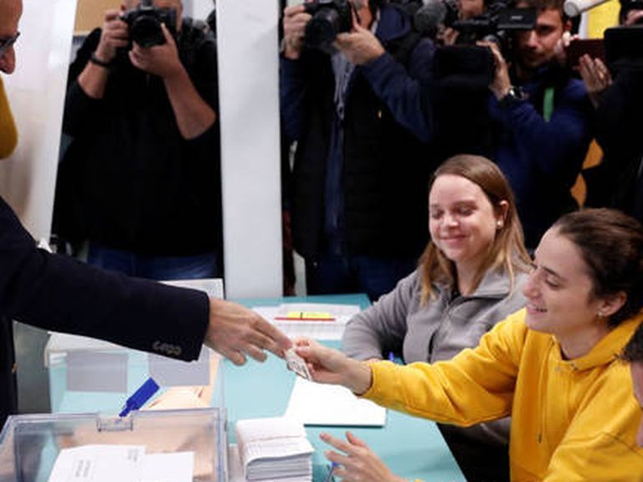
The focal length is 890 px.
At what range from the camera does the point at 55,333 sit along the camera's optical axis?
67.4 inches

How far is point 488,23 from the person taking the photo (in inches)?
118

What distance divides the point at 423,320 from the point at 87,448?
1074 mm

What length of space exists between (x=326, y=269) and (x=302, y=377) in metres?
1.00

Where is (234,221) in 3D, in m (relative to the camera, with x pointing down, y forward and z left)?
(-0.06, 2.87, 0.28)

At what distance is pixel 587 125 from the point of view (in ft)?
9.71

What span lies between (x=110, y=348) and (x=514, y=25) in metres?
1.89

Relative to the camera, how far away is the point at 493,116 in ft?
9.74

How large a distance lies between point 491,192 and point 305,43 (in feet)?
2.87

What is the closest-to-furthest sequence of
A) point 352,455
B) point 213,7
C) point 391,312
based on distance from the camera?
point 352,455, point 391,312, point 213,7

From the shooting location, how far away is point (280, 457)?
1.53m

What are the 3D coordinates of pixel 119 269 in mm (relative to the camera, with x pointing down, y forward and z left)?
(90, 2845, 651)

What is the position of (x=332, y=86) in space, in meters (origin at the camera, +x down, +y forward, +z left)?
(-0.51, 2.95, -0.04)

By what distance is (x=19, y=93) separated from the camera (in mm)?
2027

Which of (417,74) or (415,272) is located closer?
(415,272)

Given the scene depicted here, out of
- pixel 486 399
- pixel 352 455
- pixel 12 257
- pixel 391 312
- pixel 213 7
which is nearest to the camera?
pixel 12 257

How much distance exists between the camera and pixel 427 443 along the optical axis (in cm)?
180

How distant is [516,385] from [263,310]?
105 centimetres

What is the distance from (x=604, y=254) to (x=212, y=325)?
2.40ft

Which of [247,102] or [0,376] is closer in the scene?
[0,376]

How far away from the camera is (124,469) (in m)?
1.33

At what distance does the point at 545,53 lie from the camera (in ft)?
10.1

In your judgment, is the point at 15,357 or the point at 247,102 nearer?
the point at 15,357
